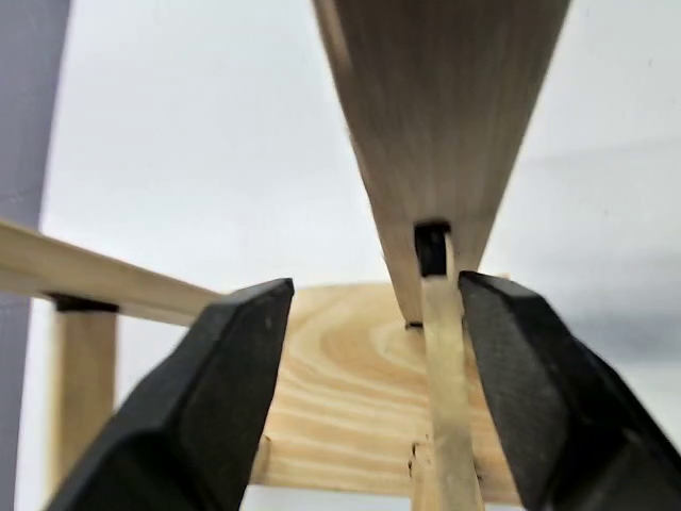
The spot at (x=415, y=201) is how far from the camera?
78 millimetres
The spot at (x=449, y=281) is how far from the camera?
90 millimetres
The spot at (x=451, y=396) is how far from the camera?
90 millimetres
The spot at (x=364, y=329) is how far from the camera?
216 millimetres
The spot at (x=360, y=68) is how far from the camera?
51 millimetres
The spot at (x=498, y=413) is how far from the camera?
75 millimetres
